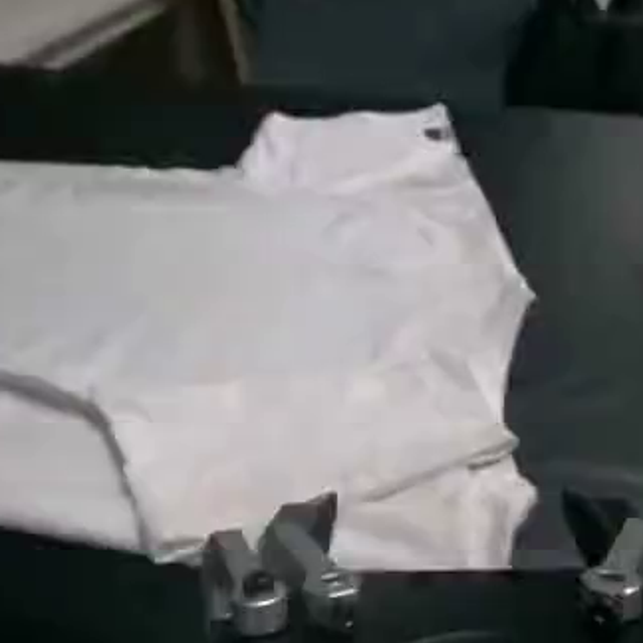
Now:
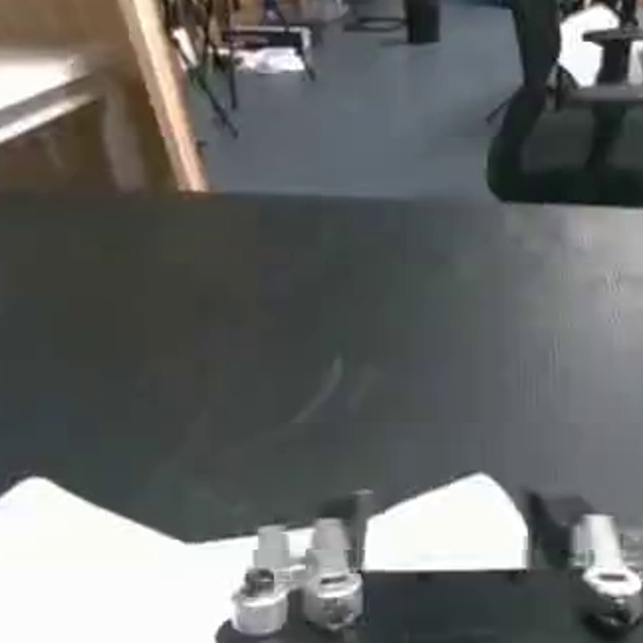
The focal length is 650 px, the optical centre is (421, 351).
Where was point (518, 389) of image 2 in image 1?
[509, 208]
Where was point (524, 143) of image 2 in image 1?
[537, 61]
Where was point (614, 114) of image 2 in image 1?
[616, 38]
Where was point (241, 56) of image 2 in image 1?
out of view
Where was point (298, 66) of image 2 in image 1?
out of view
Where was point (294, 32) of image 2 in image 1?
out of view
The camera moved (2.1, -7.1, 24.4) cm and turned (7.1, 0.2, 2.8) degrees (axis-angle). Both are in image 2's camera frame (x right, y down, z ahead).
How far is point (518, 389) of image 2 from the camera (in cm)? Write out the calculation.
Same point in image 1: (509, 208)
Lens distortion: small
Without the rotation = (509, 208) rotated by (-7.1, -0.2, -2.8) degrees = (500, 287)
Shift in y = 287 - 389 = -102 px
Pixels from centre = 287 - 351 = -64 px
Depth = (focal length * move down - pixels from centre * move ahead) / shift = (650 * (-7.1) - (-64) * 24.4) / (-102) = (-4615 - (-1561.6)) / (-102) = -3053.4 / (-102) = 29.9 cm
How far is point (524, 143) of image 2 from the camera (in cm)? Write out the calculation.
Same point in image 1: (537, 61)
Lens distortion: small
Without the rotation = (537, 61) rotated by (-7.1, -0.2, -2.8) degrees = (518, 148)
Shift in x = 518 - 524 = -6 px, too small to triangulate
Estimated depth ≈ 142.8 cm
